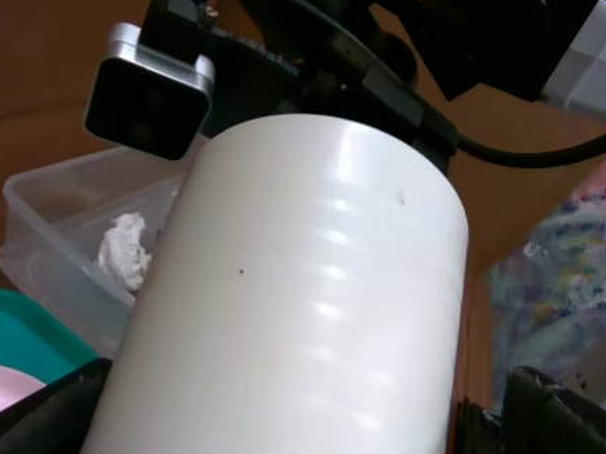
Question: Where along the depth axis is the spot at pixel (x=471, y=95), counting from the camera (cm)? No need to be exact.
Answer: 87 centimeters

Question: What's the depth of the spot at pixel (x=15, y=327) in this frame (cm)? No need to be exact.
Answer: 41 centimeters

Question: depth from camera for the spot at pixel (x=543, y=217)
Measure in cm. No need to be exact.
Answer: 91 centimeters

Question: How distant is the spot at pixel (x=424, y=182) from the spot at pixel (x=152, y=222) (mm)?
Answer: 540 millimeters

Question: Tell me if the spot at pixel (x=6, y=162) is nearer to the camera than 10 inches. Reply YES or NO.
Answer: NO

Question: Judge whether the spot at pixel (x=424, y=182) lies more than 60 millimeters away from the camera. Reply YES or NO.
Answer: YES

